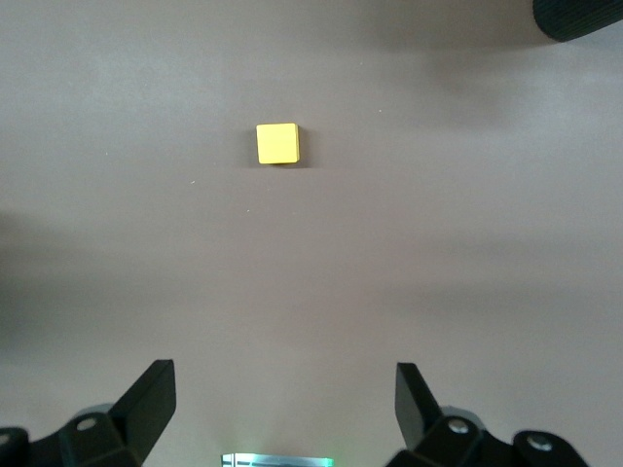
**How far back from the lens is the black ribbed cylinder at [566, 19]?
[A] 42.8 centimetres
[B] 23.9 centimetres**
A

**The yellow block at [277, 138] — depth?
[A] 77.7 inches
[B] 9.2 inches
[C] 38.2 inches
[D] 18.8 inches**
D

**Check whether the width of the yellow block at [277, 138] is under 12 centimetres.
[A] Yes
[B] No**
A

